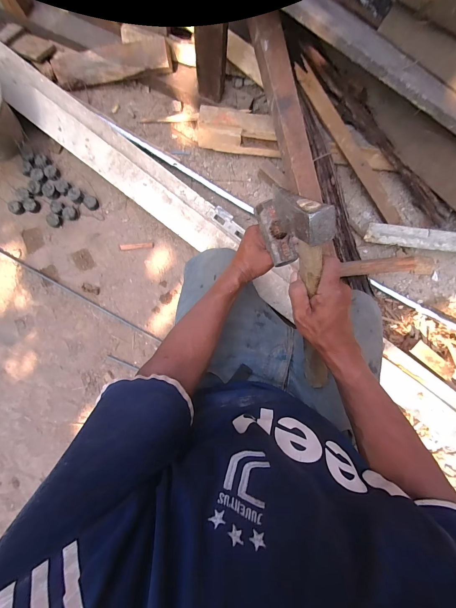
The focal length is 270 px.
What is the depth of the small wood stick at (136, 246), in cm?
76.8
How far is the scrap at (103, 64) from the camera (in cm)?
73.1
